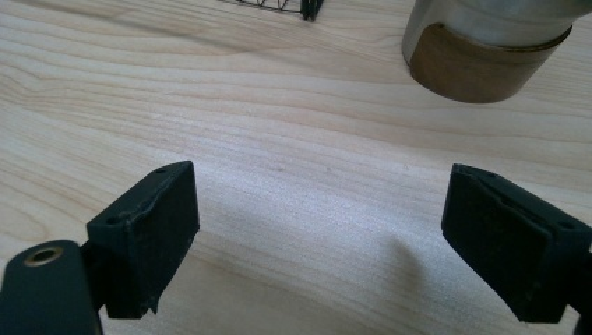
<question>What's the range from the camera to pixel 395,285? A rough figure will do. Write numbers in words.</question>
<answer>eleven centimetres</answer>
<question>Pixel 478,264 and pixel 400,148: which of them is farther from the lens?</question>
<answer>pixel 400,148</answer>
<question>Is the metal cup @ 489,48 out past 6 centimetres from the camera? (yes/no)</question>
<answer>yes</answer>
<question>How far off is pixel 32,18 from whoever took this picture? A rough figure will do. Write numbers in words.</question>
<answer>eighteen centimetres</answer>
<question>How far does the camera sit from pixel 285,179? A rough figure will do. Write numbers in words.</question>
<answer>thirteen centimetres</answer>
